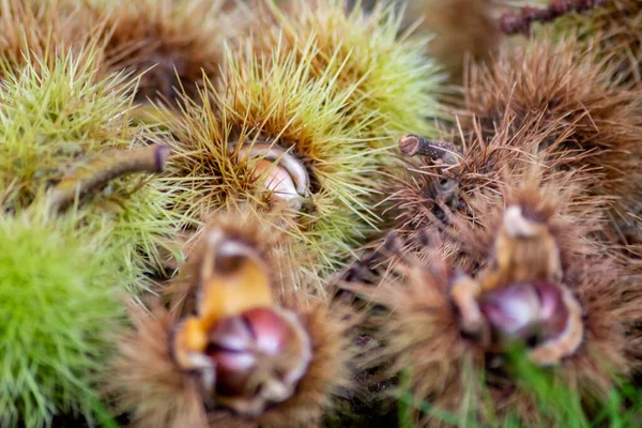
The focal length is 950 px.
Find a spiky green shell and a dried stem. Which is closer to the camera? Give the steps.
Spiky green shell: at (286, 125), depth ≈ 28.4 cm
Dried stem: at (107, 172), depth ≈ 24.2 cm
Comparison: 24.2 < 28.4
Closer: dried stem
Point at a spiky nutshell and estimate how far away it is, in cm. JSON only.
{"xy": [504, 309], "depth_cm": 22.6}
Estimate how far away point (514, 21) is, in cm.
34.5
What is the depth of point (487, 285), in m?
0.230
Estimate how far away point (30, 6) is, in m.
0.316
